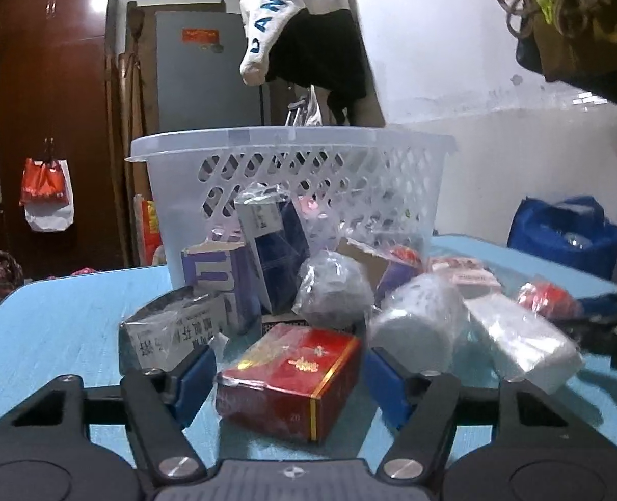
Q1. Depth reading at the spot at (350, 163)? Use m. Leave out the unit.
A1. 0.286

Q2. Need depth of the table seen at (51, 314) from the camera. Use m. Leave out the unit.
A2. 0.262

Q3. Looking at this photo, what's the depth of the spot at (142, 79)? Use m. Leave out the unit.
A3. 2.429

